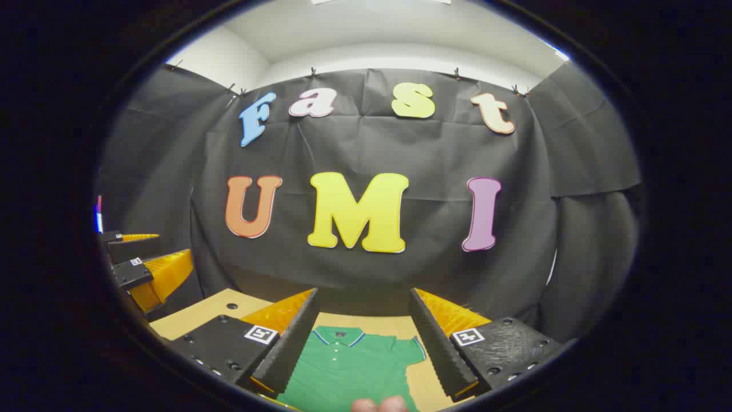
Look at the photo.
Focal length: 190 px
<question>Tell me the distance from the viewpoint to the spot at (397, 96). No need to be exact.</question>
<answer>about 0.73 meters</answer>
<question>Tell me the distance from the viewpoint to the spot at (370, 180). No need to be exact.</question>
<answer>about 0.68 meters</answer>
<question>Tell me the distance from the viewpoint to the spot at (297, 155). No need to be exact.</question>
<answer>about 0.71 meters</answer>
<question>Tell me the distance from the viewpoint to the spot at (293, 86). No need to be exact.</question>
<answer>about 0.78 meters</answer>
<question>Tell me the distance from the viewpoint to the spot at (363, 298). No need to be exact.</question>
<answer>about 0.63 meters</answer>
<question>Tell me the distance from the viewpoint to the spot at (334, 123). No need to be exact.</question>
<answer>about 0.72 meters</answer>
